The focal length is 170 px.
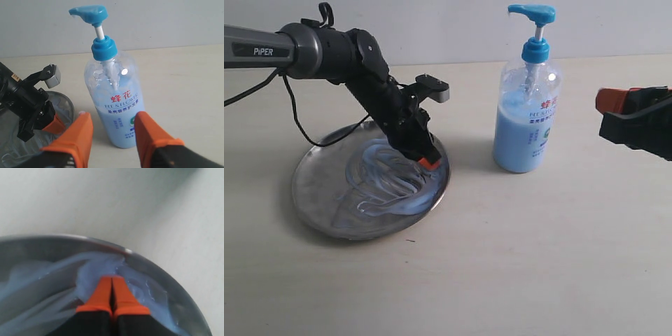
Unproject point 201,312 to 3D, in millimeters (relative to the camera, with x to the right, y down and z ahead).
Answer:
(78, 59, 151)

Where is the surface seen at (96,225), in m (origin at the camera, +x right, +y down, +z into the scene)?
(-0.011, -0.014, 0.127)

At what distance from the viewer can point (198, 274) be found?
153mm

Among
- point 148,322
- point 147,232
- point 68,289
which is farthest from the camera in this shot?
point 147,232

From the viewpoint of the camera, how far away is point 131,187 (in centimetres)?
13.4

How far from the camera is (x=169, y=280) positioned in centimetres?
14.0

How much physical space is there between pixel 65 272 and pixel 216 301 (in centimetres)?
13.7

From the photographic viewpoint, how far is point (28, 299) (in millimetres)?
112

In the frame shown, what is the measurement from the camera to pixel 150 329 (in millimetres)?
64

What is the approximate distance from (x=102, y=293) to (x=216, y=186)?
13.9 centimetres

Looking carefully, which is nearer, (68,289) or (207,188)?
(68,289)

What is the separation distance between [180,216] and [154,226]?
0.085 feet

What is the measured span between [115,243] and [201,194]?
88 mm

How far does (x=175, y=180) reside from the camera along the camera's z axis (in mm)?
144

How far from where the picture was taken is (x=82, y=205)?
12.4 cm

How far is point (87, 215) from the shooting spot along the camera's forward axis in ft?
0.41

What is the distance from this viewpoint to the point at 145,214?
5.44 inches

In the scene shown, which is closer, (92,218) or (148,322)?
(148,322)

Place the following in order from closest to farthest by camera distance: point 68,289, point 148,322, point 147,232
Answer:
point 148,322 → point 68,289 → point 147,232

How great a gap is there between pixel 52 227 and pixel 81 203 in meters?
0.03

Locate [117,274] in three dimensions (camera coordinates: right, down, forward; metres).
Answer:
(0.004, 0.022, 0.125)

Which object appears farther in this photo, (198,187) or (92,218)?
(198,187)

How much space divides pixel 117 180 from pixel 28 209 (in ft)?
0.22
